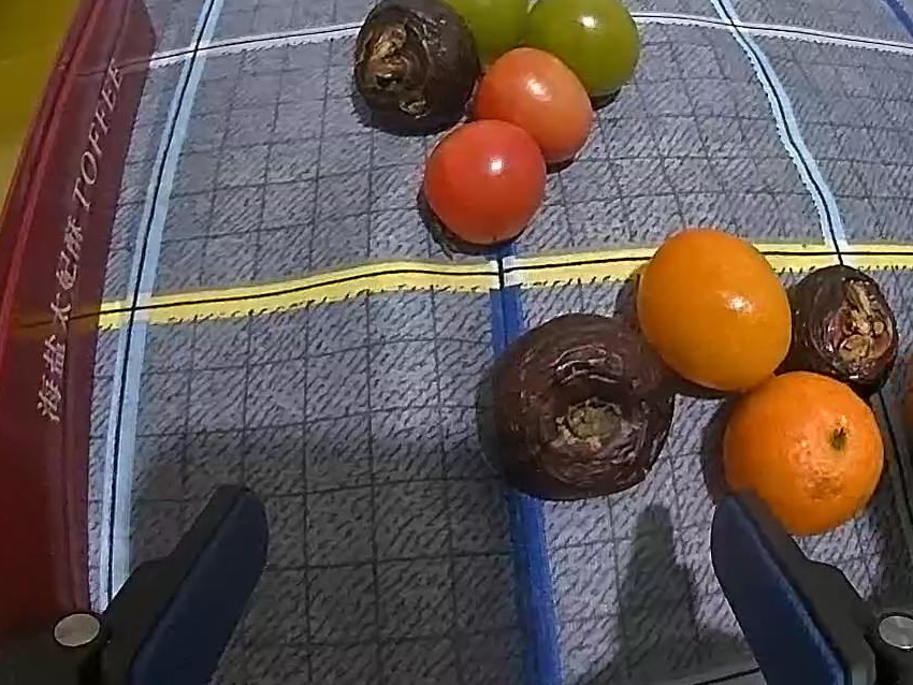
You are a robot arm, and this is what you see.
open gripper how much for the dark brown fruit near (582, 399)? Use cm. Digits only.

3.8

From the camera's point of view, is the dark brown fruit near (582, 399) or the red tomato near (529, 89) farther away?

red tomato

